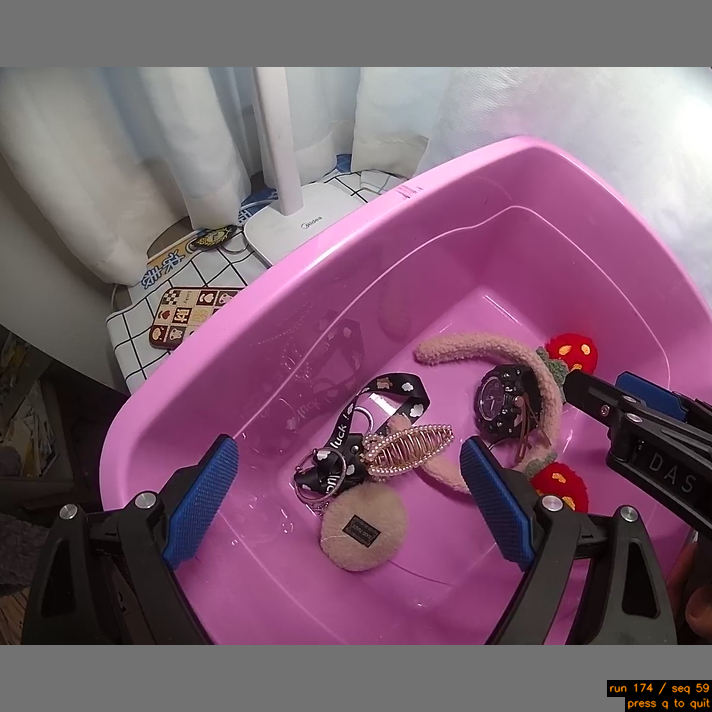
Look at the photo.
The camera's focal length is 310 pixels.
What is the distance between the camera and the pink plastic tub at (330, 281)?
About 124 mm
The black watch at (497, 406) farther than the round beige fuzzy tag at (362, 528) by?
About 38 mm
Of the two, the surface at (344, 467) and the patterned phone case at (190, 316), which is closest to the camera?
The surface at (344, 467)
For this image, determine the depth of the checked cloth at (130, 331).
About 298 mm
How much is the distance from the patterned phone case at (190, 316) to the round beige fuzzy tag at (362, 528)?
About 274 mm
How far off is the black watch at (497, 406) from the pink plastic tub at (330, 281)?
About 189 mm
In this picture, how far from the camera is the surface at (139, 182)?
About 277 mm
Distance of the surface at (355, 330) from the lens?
About 178 mm
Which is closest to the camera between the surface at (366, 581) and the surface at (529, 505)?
The surface at (529, 505)
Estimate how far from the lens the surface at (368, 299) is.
About 161 mm
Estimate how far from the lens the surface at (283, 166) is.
About 272 mm
